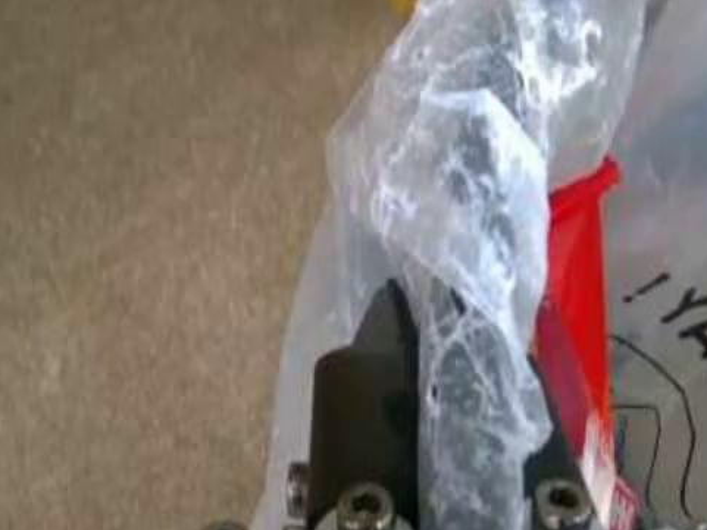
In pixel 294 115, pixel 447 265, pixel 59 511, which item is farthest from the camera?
pixel 294 115

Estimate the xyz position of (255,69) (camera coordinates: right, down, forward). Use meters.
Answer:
(-0.093, -0.137, 0.685)

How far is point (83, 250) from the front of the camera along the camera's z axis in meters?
0.57

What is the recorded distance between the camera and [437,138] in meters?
0.12

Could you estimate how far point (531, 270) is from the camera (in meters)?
0.11

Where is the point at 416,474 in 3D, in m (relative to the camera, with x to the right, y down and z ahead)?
(0.010, 0.024, 0.109)

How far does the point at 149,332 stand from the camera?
54.7cm

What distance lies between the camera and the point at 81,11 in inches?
26.97

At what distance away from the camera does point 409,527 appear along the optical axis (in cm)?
10.3

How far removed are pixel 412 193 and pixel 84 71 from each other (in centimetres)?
59.9

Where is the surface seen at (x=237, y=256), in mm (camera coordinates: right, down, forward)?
(-95, -5, 590)

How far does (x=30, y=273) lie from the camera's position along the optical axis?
55.3 cm

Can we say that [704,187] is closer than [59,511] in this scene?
Yes

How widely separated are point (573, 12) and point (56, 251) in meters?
0.51

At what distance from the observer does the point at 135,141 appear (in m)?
0.63

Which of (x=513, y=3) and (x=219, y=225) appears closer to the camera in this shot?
(x=513, y=3)

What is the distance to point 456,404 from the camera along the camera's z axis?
10.7 centimetres

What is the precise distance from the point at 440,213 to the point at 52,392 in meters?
0.47

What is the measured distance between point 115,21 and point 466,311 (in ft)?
2.13

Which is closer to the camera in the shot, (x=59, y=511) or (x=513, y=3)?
(x=513, y=3)

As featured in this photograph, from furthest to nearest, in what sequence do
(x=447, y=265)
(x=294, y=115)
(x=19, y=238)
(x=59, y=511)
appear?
(x=294, y=115) > (x=19, y=238) > (x=59, y=511) > (x=447, y=265)

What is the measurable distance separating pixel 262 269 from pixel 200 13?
0.23m

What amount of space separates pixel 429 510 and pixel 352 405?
20mm
